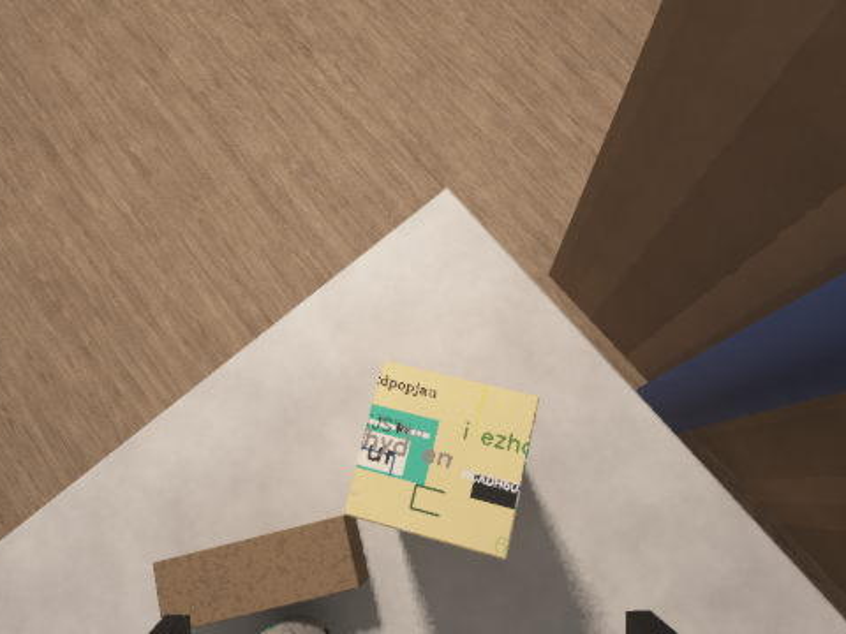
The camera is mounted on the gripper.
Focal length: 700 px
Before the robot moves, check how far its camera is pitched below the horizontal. 76 degrees
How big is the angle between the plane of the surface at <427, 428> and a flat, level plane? 0 degrees
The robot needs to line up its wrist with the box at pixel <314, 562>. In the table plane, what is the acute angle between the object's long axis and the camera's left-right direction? 15 degrees
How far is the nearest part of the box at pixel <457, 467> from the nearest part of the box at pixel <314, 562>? 24 mm
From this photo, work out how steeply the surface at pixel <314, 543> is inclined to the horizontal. 0 degrees
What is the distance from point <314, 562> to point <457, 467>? 178 mm
